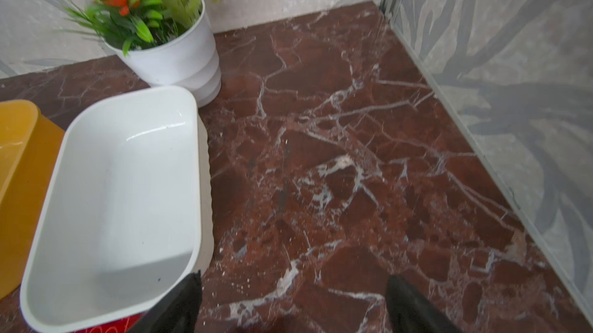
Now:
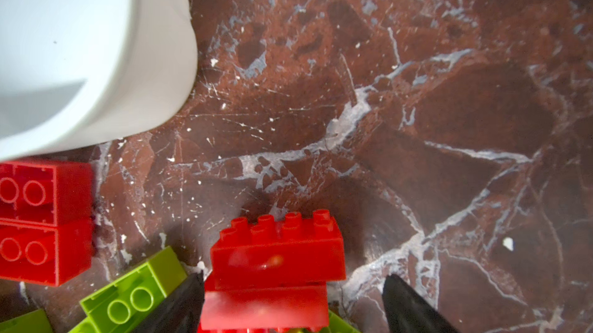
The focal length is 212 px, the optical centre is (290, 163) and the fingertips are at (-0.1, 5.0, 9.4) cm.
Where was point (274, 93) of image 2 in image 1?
[250, 265]
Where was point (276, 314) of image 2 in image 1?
out of view
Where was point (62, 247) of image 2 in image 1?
out of view
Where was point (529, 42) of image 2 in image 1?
[366, 235]
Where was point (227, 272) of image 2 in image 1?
out of view
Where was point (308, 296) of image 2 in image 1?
out of view
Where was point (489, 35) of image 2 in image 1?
[348, 232]
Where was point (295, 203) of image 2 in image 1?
out of view
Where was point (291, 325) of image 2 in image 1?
out of view
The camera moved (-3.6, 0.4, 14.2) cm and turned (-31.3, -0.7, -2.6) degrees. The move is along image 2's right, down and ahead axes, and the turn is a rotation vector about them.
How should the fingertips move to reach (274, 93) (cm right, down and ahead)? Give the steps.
Same point in image 1: (250, 265)
Lens distortion: small, but non-square pixels can throw off triangulation
Depth ~ 12.5 cm
Right of the camera ~ -1.0 cm
Down from the camera ~ -3.9 cm
From the fingertips = (right, down, depth) - fingertips = (-1.0, -3.9, 12.5) - (-0.1, 5.0, 9.4) = (-0.9, -8.9, 3.1) cm
If I closed now, would that point be between the fingertips? no
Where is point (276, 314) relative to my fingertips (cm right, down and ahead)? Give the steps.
Same point in image 1: out of view, so can't triangulate
Depth ~ 10.1 cm
Right of the camera ~ -0.6 cm
Down from the camera ~ 6.8 cm
From the fingertips = (right, down, depth) - fingertips = (-0.6, 6.8, 10.1) - (-0.1, 5.0, 9.4) = (-0.5, 1.8, 0.7) cm
If I closed now, would that point be between the fingertips? no
